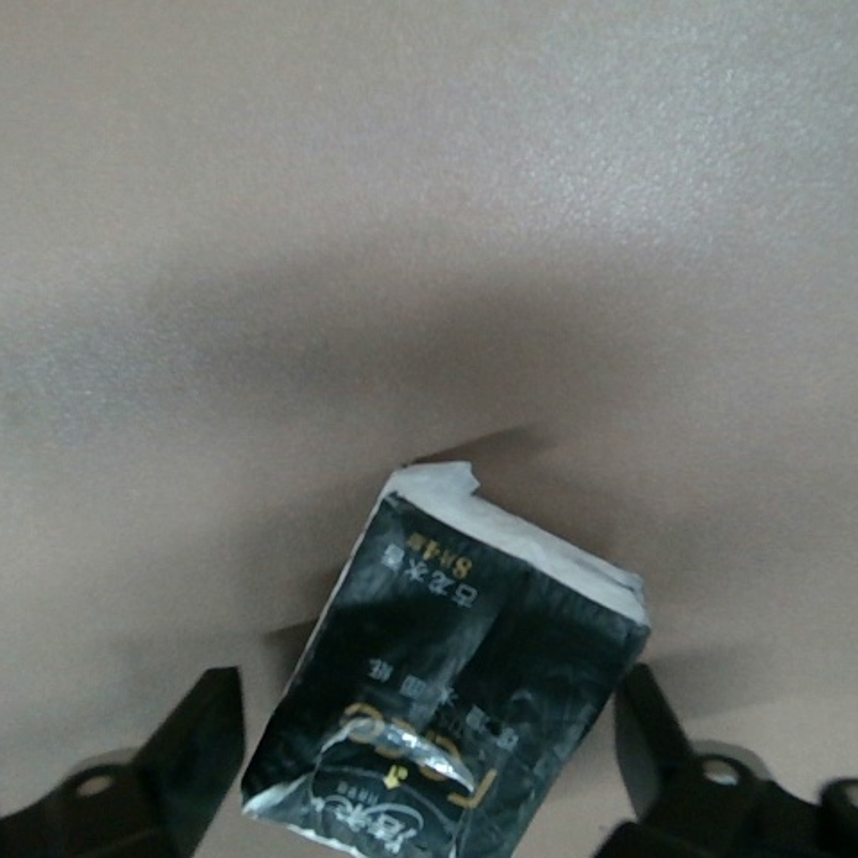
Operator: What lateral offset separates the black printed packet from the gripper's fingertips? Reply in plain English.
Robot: Close to 1.0 centimetres to the right.
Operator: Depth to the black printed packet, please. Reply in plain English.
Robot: I'd say 12.8 centimetres.
